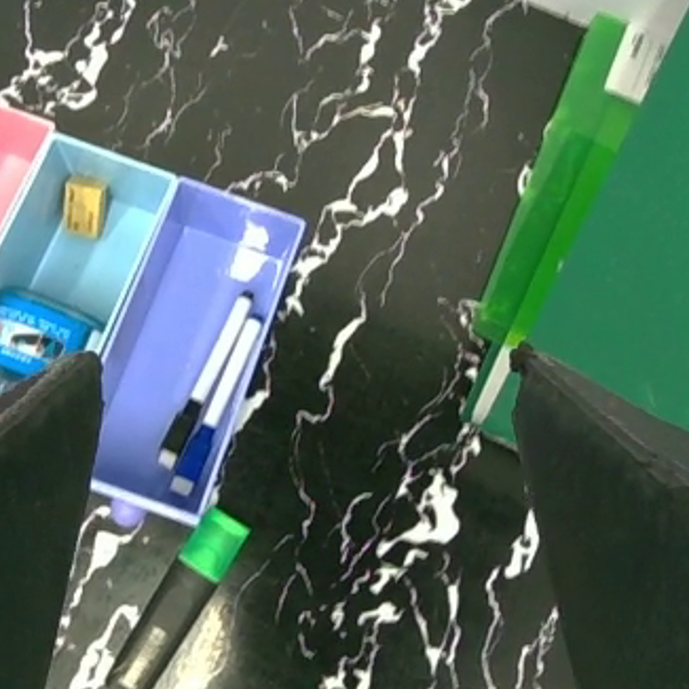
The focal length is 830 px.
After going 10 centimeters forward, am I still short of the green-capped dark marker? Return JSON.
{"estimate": false}
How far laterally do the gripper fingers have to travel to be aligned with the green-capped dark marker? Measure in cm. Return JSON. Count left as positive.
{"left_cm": 7}
